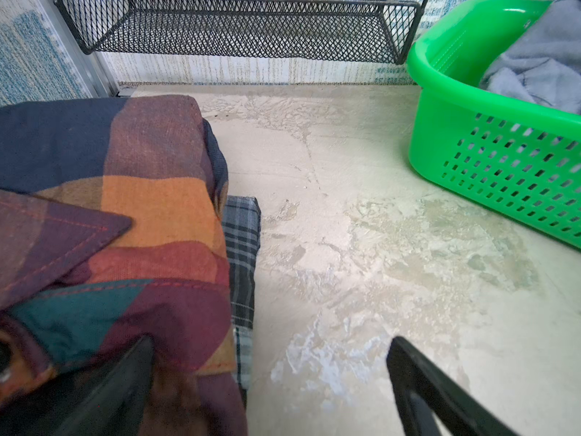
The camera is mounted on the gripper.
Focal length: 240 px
The dark checked cloth seen at x=241, y=242 is at a depth of 169 mm.
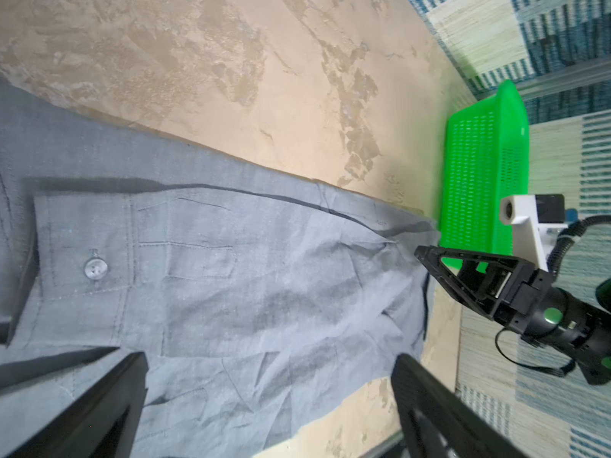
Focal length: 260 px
The gray shirt seen at x=195, y=285 is at a depth of 211 mm.
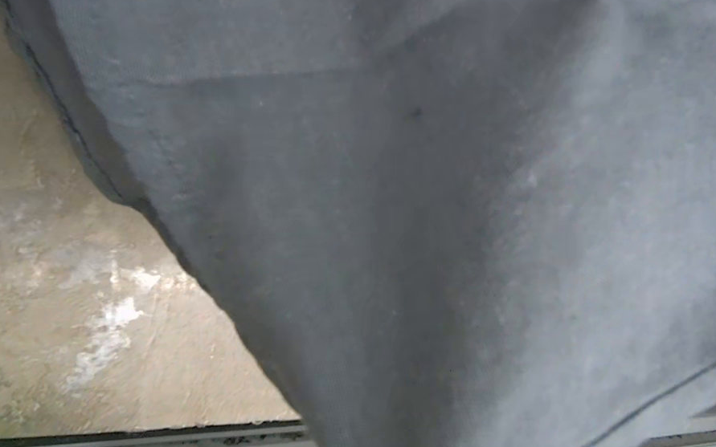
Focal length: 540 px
The surface at x=121, y=235 is at a depth of 172 mm.
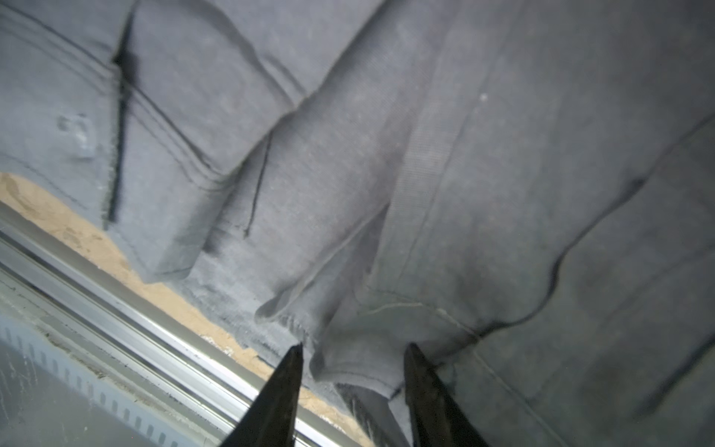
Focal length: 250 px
The surface at x=289, y=25 is at a depth of 63 mm.
